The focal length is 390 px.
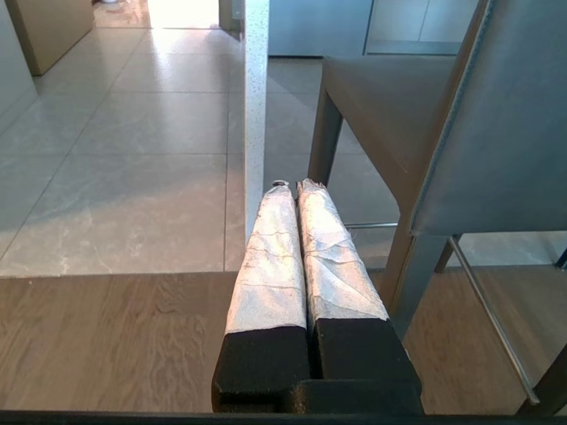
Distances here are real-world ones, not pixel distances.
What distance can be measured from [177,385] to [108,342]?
0.635 feet

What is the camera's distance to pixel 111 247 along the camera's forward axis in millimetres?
1050

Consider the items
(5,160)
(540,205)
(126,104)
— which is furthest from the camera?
(126,104)

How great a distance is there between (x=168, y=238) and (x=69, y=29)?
1.962 meters

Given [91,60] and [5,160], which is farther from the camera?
[91,60]

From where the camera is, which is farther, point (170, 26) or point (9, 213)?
point (170, 26)

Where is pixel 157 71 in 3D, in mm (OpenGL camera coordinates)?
(-698, 782, -2102)

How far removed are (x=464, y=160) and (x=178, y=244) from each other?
0.888 m

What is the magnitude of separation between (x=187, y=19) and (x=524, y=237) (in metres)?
2.740

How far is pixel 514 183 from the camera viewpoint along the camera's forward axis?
348mm

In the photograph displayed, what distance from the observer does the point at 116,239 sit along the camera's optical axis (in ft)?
3.527

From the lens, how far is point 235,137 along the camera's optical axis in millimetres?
1578

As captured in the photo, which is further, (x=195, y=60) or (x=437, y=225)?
(x=195, y=60)

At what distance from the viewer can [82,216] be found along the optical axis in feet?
3.738

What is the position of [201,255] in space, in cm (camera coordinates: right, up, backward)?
(-22.6, -12.0, -105.2)

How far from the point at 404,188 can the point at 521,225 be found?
0.119 meters

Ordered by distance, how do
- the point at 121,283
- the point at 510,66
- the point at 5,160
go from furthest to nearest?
1. the point at 5,160
2. the point at 121,283
3. the point at 510,66

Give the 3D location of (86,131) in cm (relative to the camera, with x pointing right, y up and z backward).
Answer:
(-81.3, 33.5, -154.6)

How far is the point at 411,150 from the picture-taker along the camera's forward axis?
40.5cm

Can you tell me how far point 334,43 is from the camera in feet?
7.685

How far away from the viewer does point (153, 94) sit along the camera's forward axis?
6.115 feet

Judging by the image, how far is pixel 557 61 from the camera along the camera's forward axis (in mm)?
280

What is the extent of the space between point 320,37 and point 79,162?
159.2cm
